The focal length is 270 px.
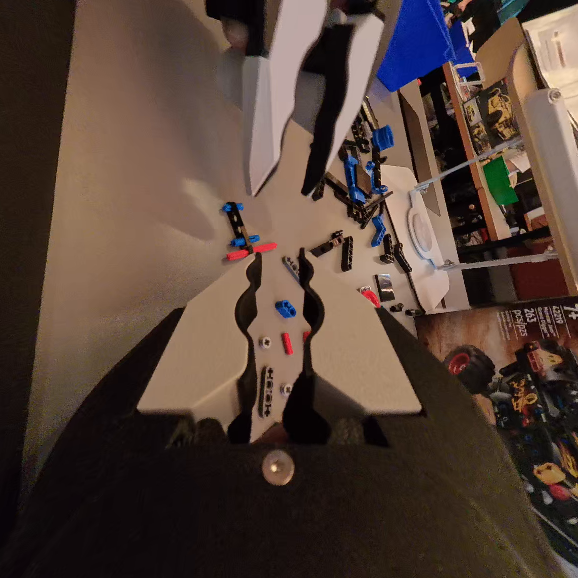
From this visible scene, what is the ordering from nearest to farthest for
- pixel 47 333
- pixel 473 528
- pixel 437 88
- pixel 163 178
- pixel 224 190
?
pixel 473 528 → pixel 47 333 → pixel 163 178 → pixel 224 190 → pixel 437 88

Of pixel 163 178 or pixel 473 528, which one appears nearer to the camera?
pixel 473 528

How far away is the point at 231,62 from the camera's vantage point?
0.142 meters

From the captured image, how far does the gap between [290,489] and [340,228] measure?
258mm

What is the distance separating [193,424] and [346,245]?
23.6cm

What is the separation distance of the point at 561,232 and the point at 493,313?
11.7cm

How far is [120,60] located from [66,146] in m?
0.069

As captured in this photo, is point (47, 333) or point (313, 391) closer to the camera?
point (313, 391)

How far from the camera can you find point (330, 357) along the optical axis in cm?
7.7

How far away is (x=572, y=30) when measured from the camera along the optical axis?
277mm

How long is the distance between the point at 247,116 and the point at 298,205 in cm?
11.2

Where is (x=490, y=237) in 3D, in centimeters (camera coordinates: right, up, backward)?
(107.2, 28.2, -147.2)

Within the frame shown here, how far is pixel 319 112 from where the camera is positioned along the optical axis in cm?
16.8

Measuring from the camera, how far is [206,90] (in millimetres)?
188

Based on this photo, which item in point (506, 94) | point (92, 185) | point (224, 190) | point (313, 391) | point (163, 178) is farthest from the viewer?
point (506, 94)

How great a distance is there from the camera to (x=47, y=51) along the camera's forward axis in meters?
0.111

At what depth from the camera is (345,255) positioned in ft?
0.877

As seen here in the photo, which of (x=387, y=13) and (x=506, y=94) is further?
(x=506, y=94)

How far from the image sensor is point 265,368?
0.575ft

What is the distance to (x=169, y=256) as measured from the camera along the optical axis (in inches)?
5.80

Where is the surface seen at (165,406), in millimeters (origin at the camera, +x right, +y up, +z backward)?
(-29, -27, -63)

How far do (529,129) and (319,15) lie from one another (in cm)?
30.2

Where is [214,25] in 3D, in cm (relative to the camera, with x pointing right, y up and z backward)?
(-6.0, 21.0, -20.6)
